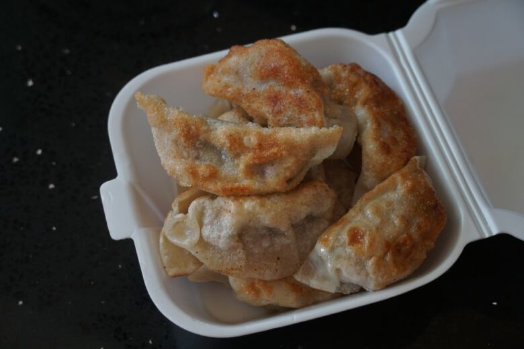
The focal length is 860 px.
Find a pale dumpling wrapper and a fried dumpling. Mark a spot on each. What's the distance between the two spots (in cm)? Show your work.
Pale dumpling wrapper: pixel (254, 231), depth ≈ 37.0 cm
Fried dumpling: pixel (234, 150), depth ≈ 37.0 cm
Gap across the image ≈ 3.6 cm
Depth gap = 37.0 - 37.0 = 0.0 cm
Distance = √(gap across the image² + depth gap²) = √(3.6² + 0.0²) = 3.6 cm
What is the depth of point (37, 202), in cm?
44.7
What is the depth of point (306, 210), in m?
0.370
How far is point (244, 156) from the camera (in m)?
0.368
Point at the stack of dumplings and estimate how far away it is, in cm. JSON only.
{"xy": [293, 182], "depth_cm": 37.2}
